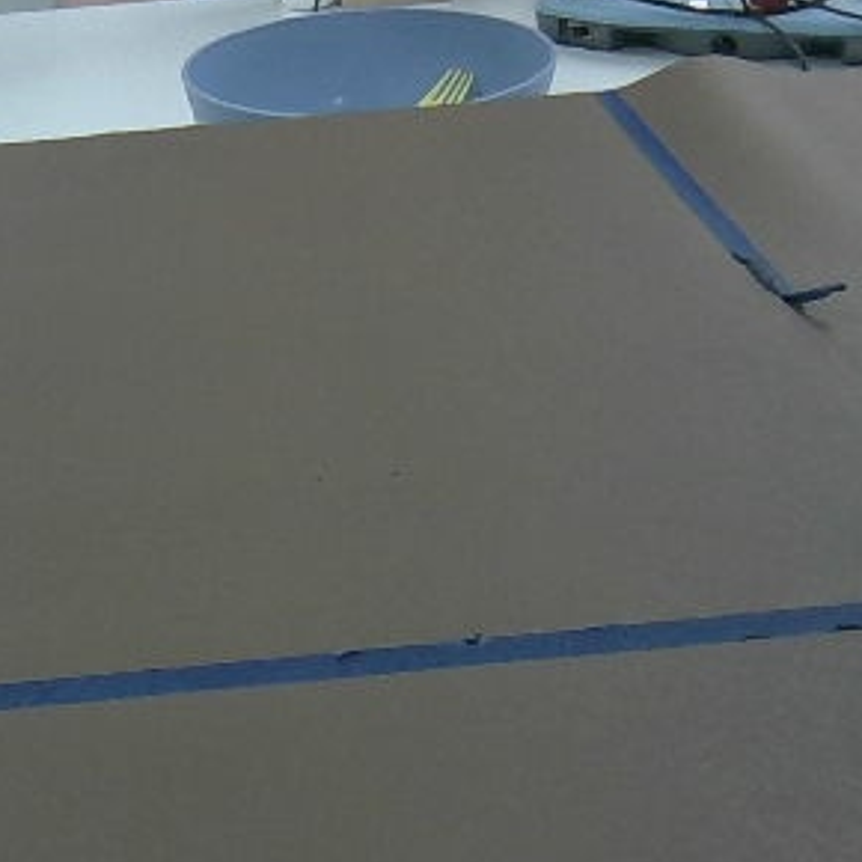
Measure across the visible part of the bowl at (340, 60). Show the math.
Real span ≈ 19.6 cm
Edges: (182, 74), (550, 45)
Span in pixels = √((550 - 182)² + (74 - 45)²) = 369 px
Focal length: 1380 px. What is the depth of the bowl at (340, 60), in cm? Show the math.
Depth = focal length × real span / span in pixels = 1380 × 19.6 / 369 = 73.3 cm
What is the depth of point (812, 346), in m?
0.436
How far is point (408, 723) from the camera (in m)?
0.312
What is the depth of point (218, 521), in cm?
38.1
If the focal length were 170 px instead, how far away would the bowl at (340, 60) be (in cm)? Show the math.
Depth = focal length × real span / span in pixels = 170 × 19.6 / 369 = 9.0 cm
